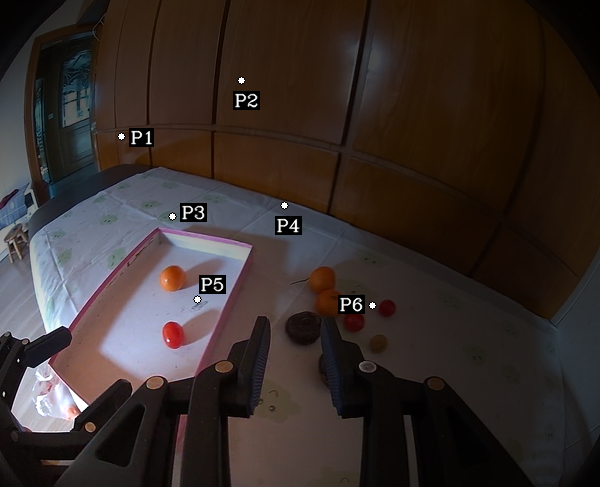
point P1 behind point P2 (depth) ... 318 mm
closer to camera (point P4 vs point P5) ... point P5
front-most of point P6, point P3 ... point P6
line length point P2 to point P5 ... 520 mm
